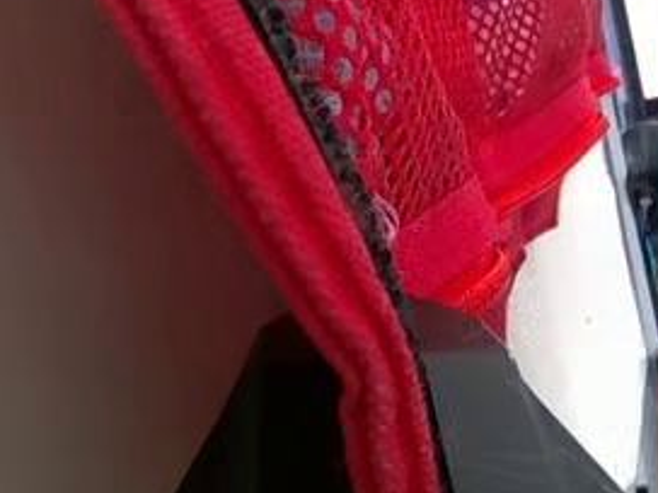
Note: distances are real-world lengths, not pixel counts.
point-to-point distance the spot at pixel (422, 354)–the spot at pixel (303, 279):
1 cm
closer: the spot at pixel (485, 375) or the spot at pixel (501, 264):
The spot at pixel (485, 375)
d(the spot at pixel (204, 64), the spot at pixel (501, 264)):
10 cm
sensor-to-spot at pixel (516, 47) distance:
19 cm
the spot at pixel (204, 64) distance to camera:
6 cm
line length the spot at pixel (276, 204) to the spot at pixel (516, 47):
14 cm
